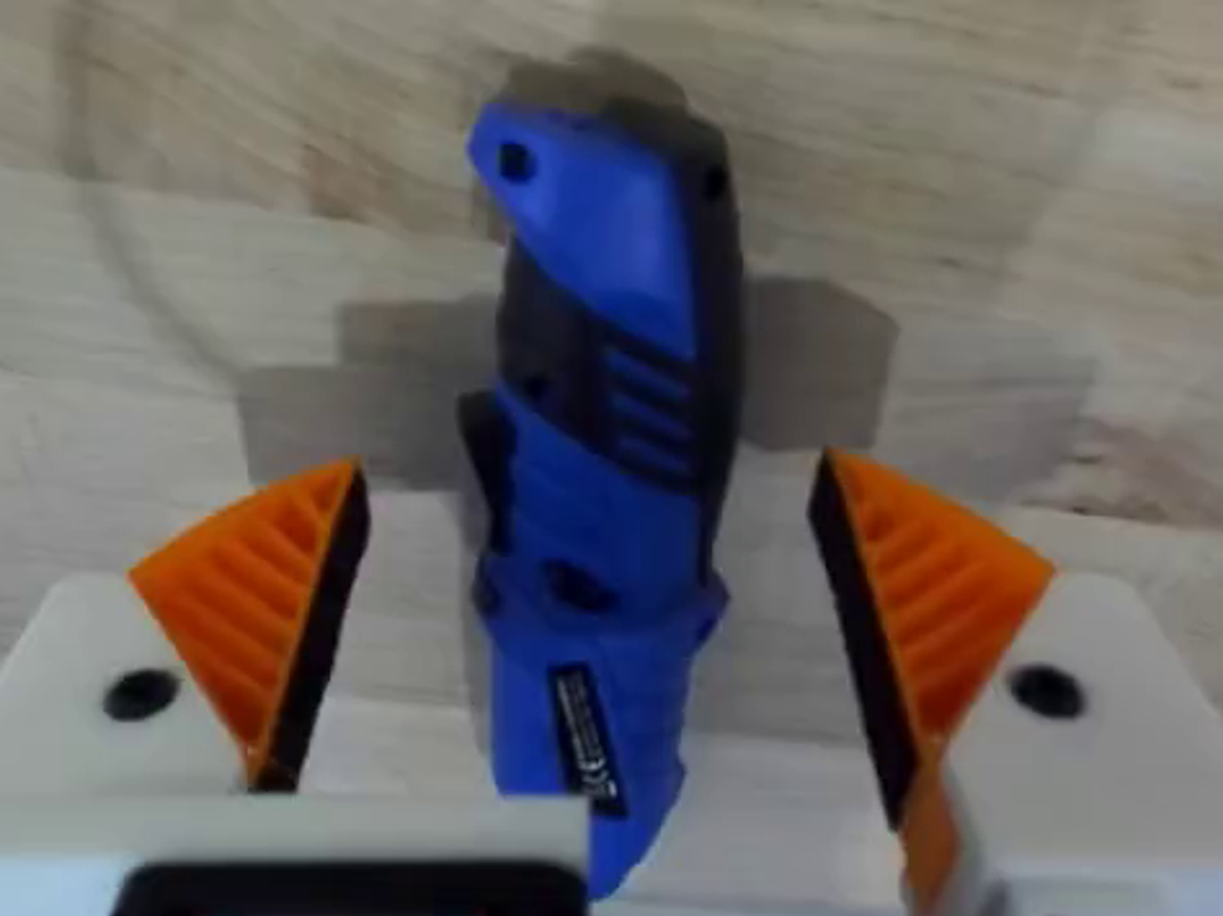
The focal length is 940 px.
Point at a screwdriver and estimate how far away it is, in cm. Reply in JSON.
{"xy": [610, 285], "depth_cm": 15.9}
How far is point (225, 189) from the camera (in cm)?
18.6
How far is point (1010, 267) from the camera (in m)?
0.197
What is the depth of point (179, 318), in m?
0.201
